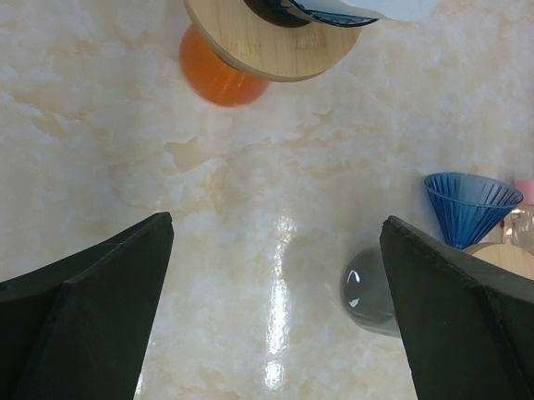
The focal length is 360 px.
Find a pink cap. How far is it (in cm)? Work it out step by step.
Pixel: (532, 189)
Opposite edges: (531, 180), (531, 204)
Apparent size = 204 − 180 = 24 px
True size ≈ 2.9 cm
Depth = focal length × true size ÷ apparent size = 360 × 2.9 ÷ 24 = 43.5 cm
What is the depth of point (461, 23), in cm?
45.8
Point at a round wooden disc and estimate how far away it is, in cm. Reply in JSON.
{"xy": [263, 49], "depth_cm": 20.9}
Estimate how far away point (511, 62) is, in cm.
48.5
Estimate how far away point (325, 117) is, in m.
0.381
